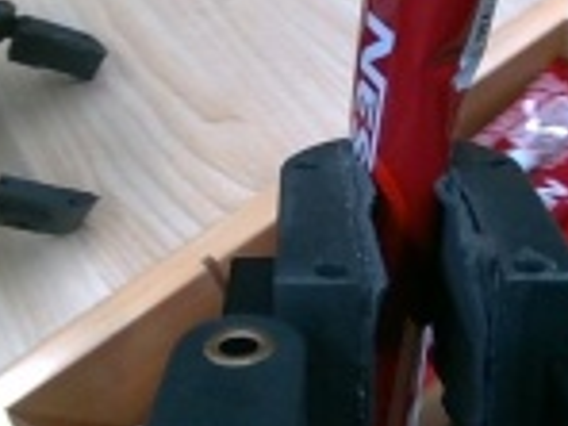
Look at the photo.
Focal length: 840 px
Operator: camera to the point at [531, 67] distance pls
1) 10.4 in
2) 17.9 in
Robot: 1
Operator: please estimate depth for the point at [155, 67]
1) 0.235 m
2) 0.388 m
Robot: 2
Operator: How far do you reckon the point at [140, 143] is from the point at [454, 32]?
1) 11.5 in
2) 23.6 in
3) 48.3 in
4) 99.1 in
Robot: 1
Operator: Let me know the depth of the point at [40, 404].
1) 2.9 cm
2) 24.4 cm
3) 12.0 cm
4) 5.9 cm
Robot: 2
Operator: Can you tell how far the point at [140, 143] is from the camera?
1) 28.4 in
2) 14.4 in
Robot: 2
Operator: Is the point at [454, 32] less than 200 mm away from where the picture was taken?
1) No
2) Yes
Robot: 2
